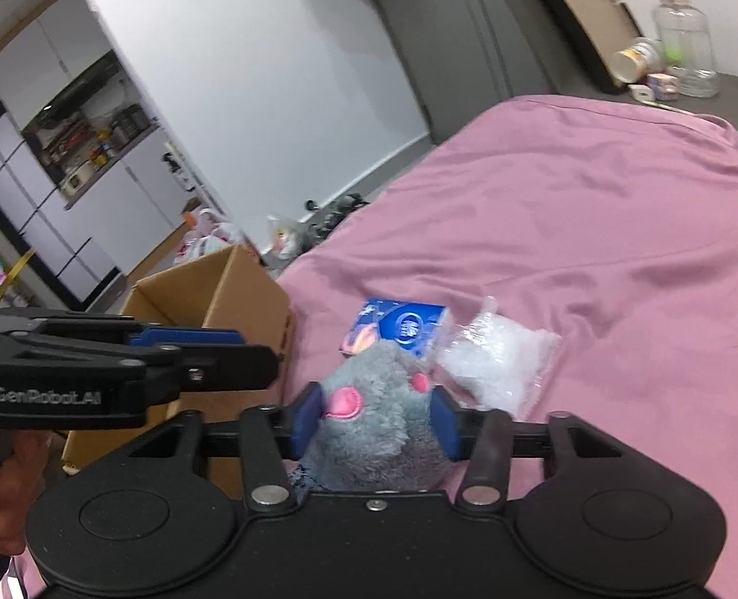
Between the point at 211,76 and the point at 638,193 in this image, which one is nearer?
the point at 638,193

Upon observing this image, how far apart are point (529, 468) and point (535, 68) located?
115.3 cm

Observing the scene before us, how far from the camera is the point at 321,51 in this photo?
1.115 metres

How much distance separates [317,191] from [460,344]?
1.276 m

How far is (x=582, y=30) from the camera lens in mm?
412

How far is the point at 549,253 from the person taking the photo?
0.252 metres

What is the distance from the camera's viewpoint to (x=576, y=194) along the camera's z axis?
0.275 meters

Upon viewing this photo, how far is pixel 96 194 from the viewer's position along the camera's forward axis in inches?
69.76

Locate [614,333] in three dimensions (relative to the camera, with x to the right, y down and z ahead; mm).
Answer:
(154, 21, 188)

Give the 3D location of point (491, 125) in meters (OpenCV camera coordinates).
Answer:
(0.162, -0.234, 0.423)

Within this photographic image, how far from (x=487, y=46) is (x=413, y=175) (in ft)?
3.047

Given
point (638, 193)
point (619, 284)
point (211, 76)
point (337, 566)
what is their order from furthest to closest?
1. point (211, 76)
2. point (638, 193)
3. point (619, 284)
4. point (337, 566)

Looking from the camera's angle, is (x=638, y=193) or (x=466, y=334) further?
(x=638, y=193)

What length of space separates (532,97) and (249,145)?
1.010m

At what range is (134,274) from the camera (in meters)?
2.157

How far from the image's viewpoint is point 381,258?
0.333 metres

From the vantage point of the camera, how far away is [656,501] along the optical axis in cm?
4.0

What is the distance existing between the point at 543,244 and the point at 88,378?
0.291 meters

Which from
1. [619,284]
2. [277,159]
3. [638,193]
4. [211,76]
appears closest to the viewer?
[619,284]

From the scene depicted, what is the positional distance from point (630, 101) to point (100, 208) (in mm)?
2631

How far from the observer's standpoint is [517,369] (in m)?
0.186

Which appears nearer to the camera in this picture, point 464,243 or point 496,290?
point 496,290

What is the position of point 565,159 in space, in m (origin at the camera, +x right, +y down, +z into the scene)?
(0.198, -0.144, 0.307)
